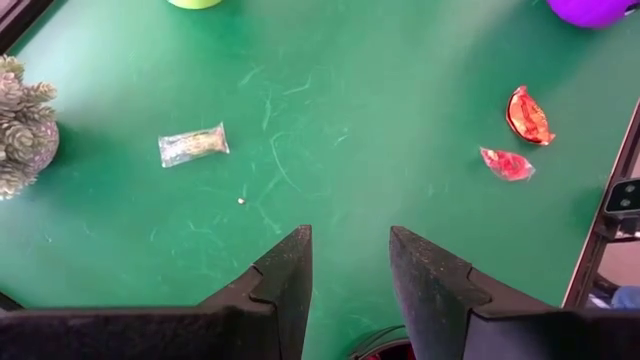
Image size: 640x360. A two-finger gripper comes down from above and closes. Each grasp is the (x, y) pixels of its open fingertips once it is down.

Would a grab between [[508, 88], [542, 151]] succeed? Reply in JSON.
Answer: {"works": true}

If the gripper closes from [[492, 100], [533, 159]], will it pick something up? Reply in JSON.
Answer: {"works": false, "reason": "slips"}

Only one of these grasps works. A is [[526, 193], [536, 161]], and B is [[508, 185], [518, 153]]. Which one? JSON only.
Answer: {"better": "B", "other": "slips"}

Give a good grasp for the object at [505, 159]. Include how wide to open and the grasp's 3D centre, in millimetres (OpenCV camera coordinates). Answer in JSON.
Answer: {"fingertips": [[499, 185], [508, 146]], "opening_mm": 51, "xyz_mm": [216, -21, 383]}

